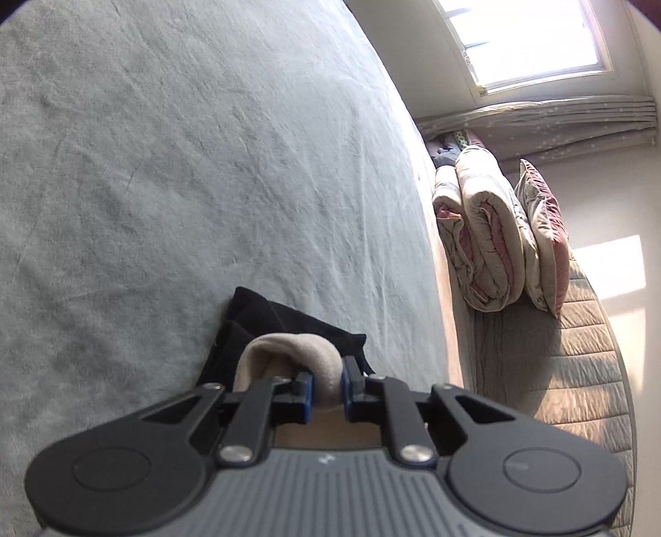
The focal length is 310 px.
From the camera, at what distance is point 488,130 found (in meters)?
1.787

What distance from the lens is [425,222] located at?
771mm

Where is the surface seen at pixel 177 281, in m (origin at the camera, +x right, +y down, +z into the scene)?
(-0.079, -0.005, 0.153)

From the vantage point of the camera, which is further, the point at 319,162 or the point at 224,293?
the point at 319,162

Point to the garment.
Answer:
(288, 355)

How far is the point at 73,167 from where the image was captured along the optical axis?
0.103 m

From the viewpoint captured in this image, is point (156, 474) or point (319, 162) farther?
point (319, 162)

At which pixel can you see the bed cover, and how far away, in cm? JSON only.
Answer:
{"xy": [186, 165], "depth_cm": 16.9}

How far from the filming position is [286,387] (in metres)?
0.104

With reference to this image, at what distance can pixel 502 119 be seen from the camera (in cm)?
166.9

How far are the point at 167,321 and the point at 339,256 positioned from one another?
20.5 cm

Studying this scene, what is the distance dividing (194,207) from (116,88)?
0.318ft

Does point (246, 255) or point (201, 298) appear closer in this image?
point (201, 298)

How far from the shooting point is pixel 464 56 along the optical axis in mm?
1579

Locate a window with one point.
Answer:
(533, 37)

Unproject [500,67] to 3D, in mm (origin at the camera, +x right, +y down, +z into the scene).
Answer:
(1339, -1710, 1614)

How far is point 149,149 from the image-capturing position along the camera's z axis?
0.473 feet

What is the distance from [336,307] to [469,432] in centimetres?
23.3

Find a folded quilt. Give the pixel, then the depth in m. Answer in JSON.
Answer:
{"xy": [483, 231], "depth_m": 0.915}

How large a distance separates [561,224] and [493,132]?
1.301 meters

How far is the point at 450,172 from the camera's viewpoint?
1180 millimetres
